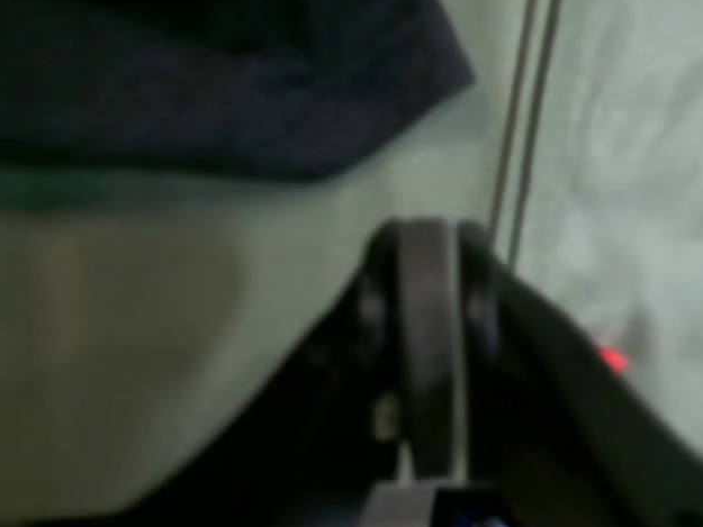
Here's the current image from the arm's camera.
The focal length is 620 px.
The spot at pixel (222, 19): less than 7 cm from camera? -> no
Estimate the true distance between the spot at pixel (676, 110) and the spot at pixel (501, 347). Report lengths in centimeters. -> approximately 13 cm
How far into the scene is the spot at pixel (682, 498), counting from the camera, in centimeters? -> approximately 5 cm
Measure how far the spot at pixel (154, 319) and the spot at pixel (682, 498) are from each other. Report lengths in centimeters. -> approximately 14 cm
